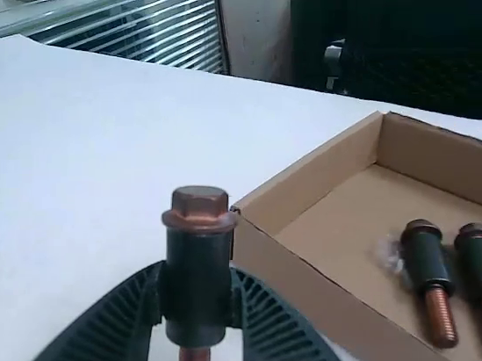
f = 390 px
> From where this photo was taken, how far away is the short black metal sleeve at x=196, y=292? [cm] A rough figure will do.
Estimated at 12 cm.
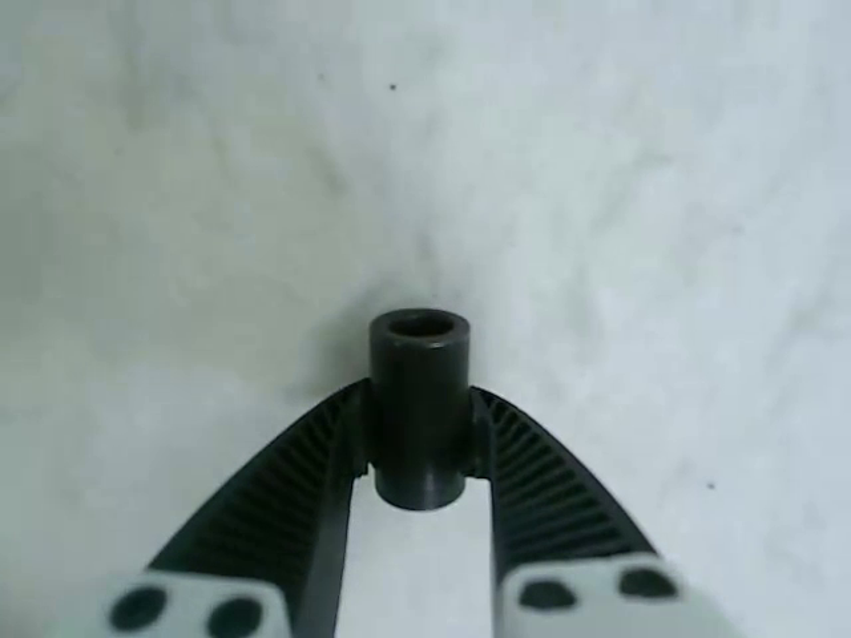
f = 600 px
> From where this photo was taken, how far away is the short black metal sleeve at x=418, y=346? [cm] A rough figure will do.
Estimated at 12 cm.
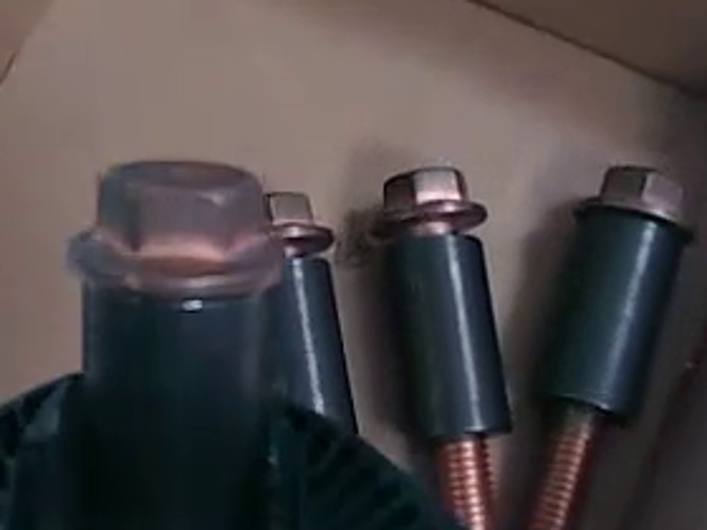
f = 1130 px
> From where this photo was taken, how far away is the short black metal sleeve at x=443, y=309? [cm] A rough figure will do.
Estimated at 21 cm.
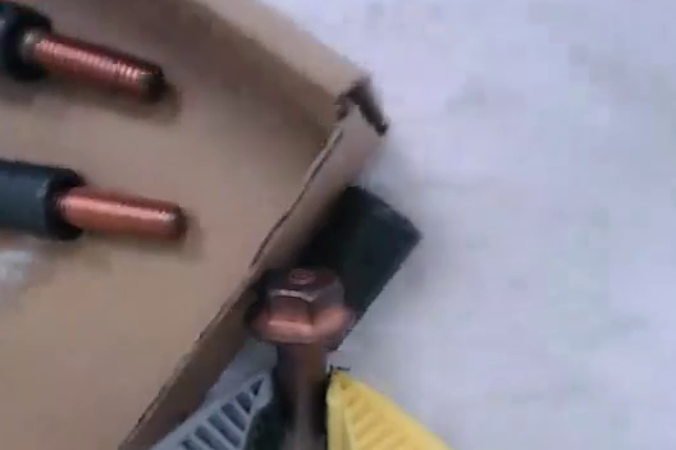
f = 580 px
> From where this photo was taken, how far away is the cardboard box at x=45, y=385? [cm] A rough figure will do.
Estimated at 17 cm.
